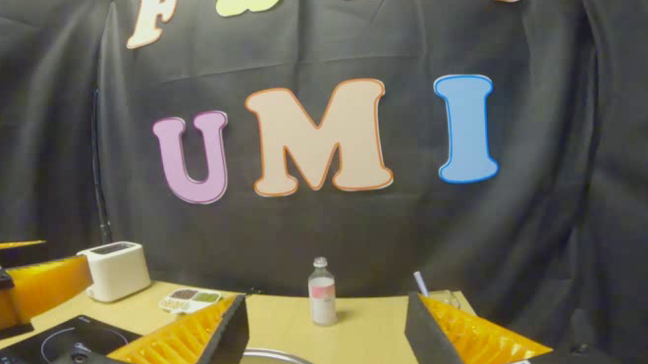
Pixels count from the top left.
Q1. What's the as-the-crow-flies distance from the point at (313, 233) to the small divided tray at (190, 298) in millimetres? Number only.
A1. 422

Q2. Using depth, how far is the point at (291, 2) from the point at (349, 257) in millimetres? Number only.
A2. 849

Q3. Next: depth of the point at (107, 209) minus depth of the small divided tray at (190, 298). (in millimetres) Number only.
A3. 141

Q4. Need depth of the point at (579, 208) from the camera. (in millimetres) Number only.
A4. 700

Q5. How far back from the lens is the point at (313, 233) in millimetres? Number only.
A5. 857

